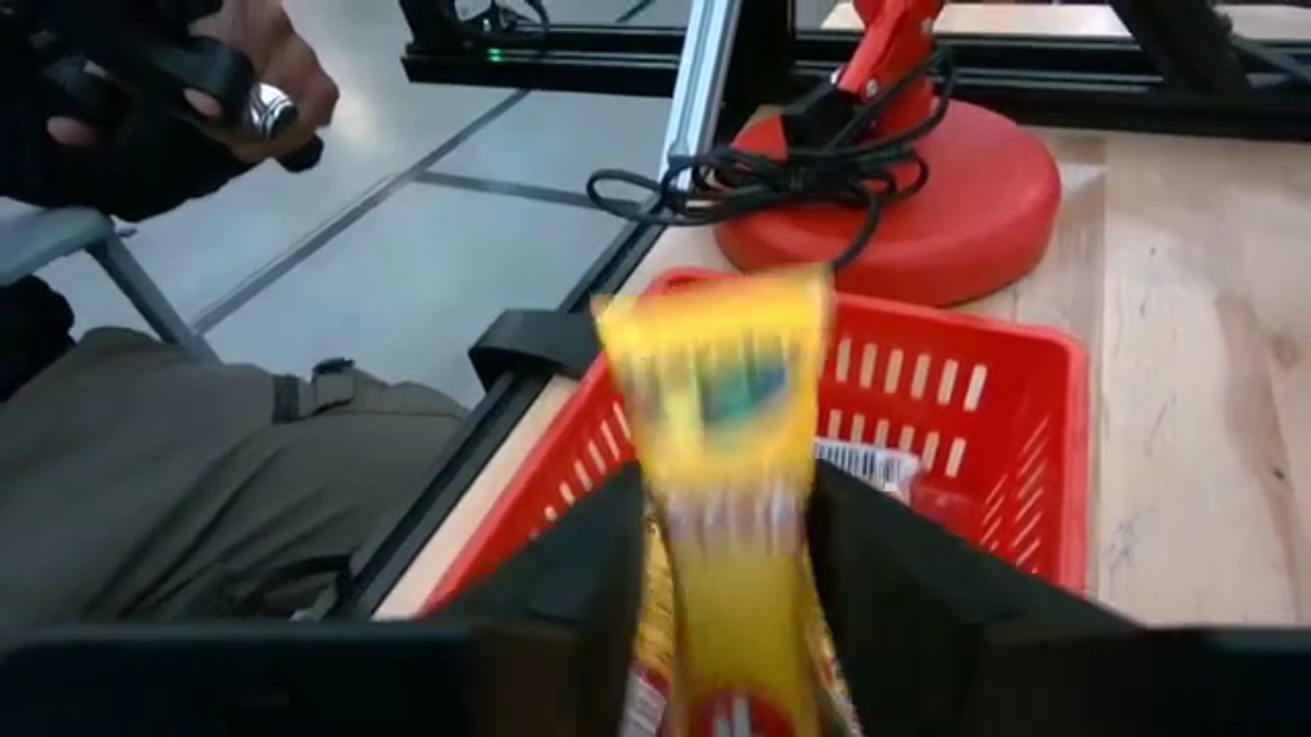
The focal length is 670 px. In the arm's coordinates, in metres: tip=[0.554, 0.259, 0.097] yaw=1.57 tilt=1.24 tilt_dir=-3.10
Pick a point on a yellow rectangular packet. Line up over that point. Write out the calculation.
Yellow rectangular packet: pixel (732, 492)
Spot straight below the gripper: (723, 486)
Offset right in the image ≈ 0.001 m
Offset up in the image ≈ -0.011 m
Image right, in the arm's axes = (cos(yaw), sin(yaw)) = (cos(1.57), sin(1.57)) = (0.001, 1.000)
Image up, in the arm's axes = (-sin(yaw), cos(yaw)) = (-1.000, 0.001)
Move = offset right × image right + offset up × image up = 0.001 × (0.001, 1.000) + (-0.011) × (-1.000, 0.001) = (0.011, 0.001) m
New position = tip + move = (0.554, 0.259) + (0.011, 0.001) = (0.565, 0.260) m
Distance to move = √(0.011² + 0.001²) = 0.011 m
Lined up to begin with (within 0.02 m)? 0.011 < 0.02, so yes
